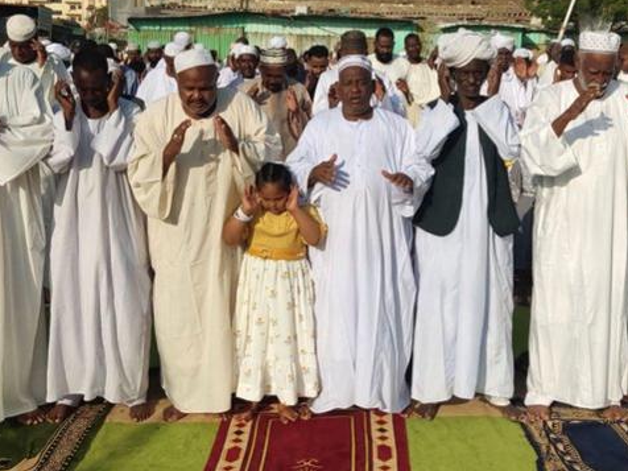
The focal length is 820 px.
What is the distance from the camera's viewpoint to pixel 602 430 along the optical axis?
14.8ft

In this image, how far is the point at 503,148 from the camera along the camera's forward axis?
178 inches

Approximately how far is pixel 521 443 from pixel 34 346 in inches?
107

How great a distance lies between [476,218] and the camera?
4455mm

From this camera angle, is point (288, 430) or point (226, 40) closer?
point (288, 430)

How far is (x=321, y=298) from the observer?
4521 mm

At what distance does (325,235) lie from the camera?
445 centimetres

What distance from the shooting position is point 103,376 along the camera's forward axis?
475 centimetres

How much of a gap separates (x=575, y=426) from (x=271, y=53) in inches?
165

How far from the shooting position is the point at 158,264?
14.9 ft

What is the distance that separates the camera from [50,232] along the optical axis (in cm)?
469

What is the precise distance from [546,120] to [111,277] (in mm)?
2563

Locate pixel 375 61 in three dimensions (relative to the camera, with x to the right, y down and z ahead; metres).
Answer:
(0.76, -2.15, 9.93)

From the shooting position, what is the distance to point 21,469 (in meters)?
4.24

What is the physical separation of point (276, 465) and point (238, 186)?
4.80 ft

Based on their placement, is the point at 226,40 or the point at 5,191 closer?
the point at 5,191

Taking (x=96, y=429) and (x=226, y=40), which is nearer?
(x=96, y=429)

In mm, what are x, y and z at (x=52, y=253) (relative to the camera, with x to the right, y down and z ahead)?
(-1435, 92, 4604)

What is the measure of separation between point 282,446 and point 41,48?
448 cm

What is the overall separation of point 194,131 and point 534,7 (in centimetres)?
2429

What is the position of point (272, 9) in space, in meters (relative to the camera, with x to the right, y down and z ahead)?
(-1.45, -7.94, 28.26)
